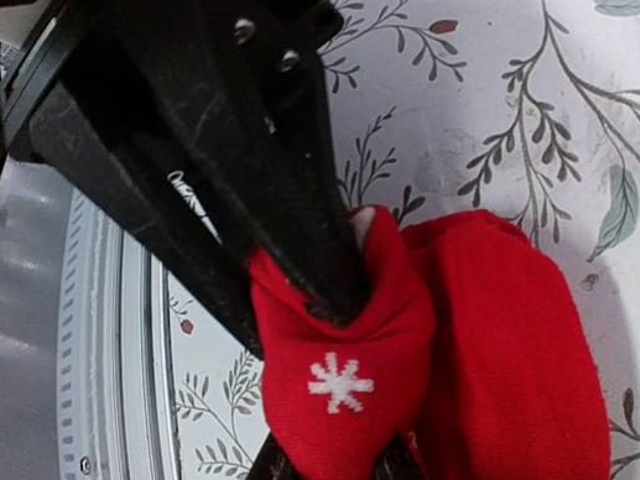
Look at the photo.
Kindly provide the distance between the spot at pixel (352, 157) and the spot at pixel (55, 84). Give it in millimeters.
Roughly 97mm.
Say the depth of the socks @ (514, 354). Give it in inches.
Roughly 3.0in.
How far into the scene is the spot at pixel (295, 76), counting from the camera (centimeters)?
Roughly 10.5cm.
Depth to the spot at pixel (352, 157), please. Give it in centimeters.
Roughly 14.3cm.
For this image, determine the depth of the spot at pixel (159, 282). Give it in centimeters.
Roughly 18.9cm.
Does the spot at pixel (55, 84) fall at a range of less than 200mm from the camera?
Yes.
